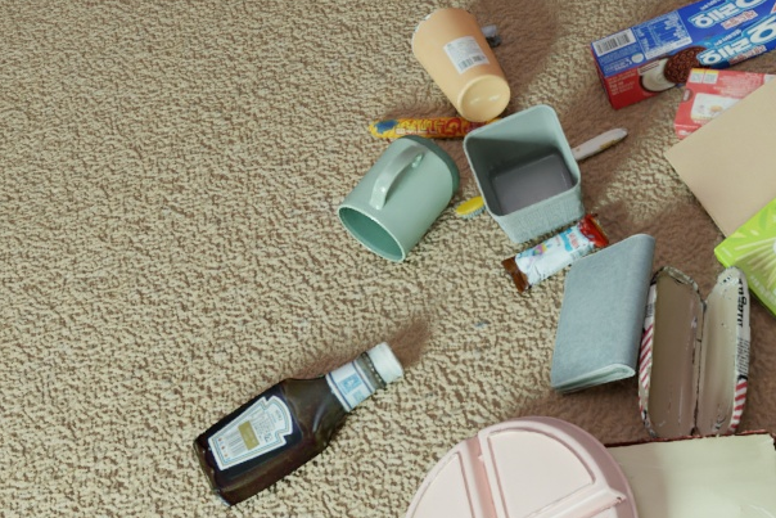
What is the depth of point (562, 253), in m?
1.103
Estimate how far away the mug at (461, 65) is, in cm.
124.1
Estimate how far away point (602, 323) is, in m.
1.020
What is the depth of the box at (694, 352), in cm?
99.3
